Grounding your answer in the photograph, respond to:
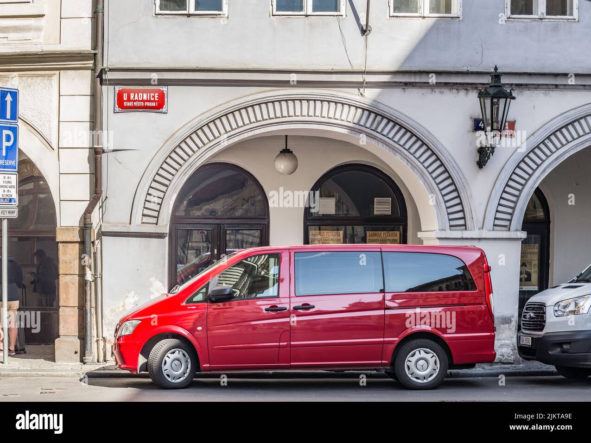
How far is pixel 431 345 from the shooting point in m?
9.22

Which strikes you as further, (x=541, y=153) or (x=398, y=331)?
(x=541, y=153)

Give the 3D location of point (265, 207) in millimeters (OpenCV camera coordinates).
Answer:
(-589, -267, 14046)

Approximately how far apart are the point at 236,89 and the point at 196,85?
0.65m

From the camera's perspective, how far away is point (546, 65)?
12.0 m

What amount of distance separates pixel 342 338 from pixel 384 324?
1.85 ft

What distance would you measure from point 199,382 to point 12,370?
3195 mm

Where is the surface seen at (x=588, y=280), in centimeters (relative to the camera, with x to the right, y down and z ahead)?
(411, 82, 1009)

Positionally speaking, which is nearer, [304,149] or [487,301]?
[487,301]

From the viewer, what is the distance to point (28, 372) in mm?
10757

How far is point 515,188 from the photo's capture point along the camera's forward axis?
11938 mm

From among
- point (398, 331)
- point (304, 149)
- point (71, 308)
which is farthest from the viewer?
point (304, 149)

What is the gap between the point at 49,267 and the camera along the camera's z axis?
13669 millimetres

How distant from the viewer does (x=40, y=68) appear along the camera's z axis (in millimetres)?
11865

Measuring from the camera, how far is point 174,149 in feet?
38.6

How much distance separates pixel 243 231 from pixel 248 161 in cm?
137

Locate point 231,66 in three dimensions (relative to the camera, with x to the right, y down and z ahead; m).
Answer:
(-1.05, -2.54, 11.79)

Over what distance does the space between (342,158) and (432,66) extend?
2.86 m

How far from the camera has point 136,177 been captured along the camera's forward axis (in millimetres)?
11768

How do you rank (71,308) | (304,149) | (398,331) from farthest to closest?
(304,149), (71,308), (398,331)

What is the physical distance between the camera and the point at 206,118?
11.8 m

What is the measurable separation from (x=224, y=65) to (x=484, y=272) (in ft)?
17.7

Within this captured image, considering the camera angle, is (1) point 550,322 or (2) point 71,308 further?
(2) point 71,308
